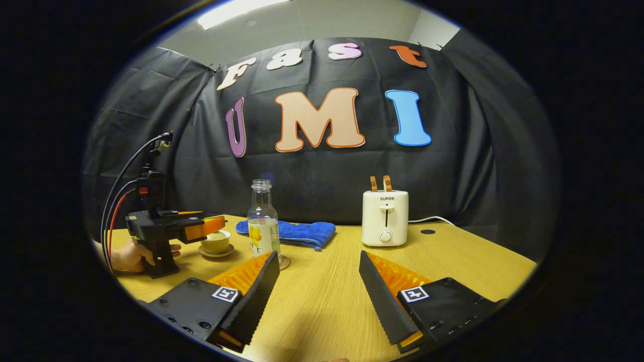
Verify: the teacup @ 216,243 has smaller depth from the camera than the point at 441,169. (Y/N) Y
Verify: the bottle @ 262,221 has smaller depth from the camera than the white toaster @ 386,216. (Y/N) Y
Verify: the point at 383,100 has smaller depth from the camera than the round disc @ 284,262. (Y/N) N
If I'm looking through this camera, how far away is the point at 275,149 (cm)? 67.5 centimeters
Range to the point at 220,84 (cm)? 76.5 centimeters
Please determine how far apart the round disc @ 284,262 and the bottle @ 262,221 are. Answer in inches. 5.0 inches
